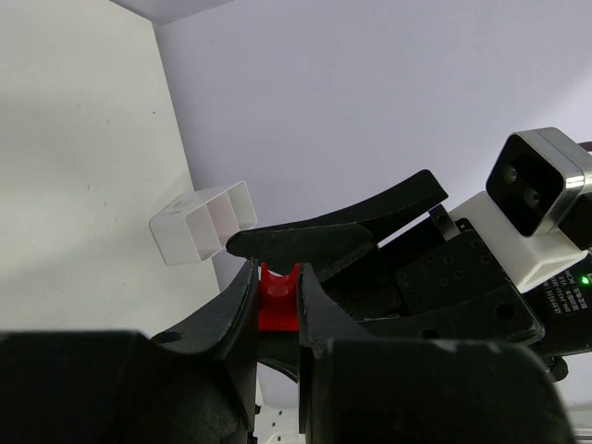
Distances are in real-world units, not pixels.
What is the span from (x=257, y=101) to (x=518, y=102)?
0.498 metres

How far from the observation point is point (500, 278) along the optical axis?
6.78 inches

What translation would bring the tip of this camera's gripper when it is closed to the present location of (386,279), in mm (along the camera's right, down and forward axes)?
(58, 14, 59)

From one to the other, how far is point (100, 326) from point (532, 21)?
33.32 inches

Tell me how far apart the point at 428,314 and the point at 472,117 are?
2.088 ft

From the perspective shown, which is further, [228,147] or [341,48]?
[228,147]

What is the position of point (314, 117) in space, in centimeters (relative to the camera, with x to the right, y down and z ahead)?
(3.9, -21.7, 73.9)

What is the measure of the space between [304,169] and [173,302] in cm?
37.1

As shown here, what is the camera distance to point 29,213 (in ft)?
1.344

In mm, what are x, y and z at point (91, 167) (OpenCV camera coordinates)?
(-289, -80, 509)

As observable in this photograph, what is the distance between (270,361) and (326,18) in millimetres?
705

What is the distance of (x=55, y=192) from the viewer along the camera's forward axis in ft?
1.471

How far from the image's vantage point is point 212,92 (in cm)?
76.6

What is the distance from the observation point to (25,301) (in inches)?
15.36

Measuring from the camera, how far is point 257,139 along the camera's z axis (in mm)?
773

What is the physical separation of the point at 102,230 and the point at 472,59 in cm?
69.0

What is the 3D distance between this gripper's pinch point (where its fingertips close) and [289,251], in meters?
0.044

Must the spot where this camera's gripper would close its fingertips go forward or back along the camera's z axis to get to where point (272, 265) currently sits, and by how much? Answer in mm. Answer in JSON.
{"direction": "forward", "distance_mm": 48}

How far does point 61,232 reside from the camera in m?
0.447

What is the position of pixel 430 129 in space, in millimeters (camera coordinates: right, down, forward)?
(264, -185, 700)

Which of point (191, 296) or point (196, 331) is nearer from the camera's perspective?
point (196, 331)

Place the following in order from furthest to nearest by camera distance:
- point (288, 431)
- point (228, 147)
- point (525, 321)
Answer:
1. point (228, 147)
2. point (288, 431)
3. point (525, 321)

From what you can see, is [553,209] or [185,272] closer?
[553,209]

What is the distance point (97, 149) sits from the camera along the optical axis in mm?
526

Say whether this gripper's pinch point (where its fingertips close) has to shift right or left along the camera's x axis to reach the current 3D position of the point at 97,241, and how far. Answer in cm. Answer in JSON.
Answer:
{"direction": "left", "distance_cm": 26.9}

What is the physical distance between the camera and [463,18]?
25.27 inches

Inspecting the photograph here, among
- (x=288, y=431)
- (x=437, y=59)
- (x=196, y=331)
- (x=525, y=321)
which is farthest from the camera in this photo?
(x=437, y=59)
